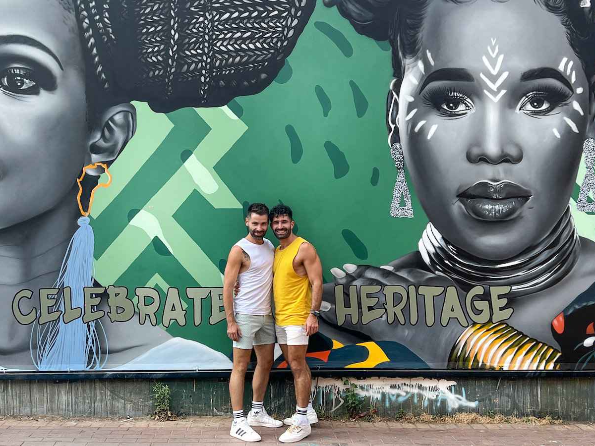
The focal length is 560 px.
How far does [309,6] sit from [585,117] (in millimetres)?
2678

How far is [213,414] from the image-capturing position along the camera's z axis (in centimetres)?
507

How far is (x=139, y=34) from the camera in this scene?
4.98 m

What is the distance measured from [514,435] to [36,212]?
4.57 m

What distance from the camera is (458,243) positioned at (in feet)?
16.7

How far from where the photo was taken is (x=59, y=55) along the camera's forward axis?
4922 mm

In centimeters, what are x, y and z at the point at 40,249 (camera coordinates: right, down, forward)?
(-228, 24, 494)

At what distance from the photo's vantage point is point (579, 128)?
511 centimetres

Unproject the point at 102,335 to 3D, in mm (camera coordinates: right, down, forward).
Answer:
(-1729, 995, 4942)

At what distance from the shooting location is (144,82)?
497 cm

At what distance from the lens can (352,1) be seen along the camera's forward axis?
16.5 feet

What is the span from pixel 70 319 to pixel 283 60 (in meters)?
2.98

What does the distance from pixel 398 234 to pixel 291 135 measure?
1.31 m

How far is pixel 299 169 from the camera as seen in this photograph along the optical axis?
198 inches

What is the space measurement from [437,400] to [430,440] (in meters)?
0.52

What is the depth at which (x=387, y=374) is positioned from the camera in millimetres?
5047

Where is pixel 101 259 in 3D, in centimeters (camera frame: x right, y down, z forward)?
(-173, 32, 493)

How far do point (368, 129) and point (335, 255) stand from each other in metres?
1.18
